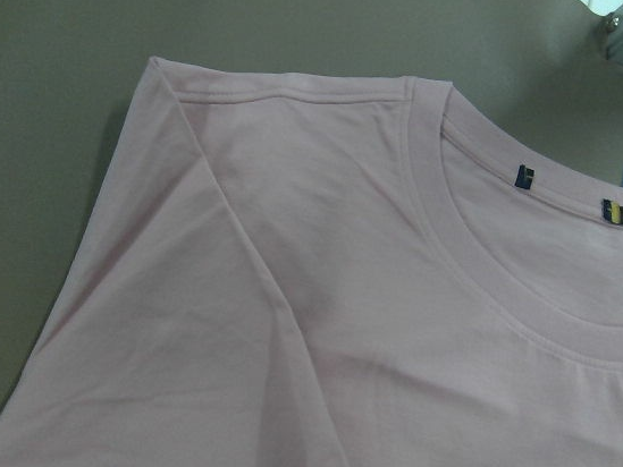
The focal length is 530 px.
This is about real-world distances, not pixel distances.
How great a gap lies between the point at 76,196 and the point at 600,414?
9.76 inches

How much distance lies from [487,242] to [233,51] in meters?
0.151

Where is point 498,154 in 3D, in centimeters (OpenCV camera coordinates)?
(9.3, -3.9, 26.5)

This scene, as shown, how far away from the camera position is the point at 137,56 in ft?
0.796

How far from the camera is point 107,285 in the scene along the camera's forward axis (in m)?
0.212

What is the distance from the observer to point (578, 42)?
295 millimetres

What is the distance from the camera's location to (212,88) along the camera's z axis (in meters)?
0.245

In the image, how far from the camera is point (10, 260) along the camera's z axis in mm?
207

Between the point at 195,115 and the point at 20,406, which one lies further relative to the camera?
the point at 195,115

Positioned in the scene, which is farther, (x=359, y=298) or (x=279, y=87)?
(x=279, y=87)

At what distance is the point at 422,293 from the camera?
23.7 centimetres

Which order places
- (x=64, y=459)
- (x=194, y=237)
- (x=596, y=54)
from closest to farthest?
(x=64, y=459) < (x=194, y=237) < (x=596, y=54)

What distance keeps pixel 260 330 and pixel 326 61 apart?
136 mm

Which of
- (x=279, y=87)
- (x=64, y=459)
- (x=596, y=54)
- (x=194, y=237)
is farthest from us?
(x=596, y=54)

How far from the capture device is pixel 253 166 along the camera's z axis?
23.8cm

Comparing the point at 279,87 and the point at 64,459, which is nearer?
the point at 64,459

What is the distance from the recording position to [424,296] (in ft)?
0.777

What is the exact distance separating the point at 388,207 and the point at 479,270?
0.051 m

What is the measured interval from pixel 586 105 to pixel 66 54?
26.2cm

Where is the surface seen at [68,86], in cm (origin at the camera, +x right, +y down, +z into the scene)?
(-10.8, -6.5, 23.2)

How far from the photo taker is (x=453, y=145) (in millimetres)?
262

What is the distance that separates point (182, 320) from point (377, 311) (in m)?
0.083

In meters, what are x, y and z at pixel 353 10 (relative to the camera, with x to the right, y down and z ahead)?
(0.022, -0.115, 0.273)
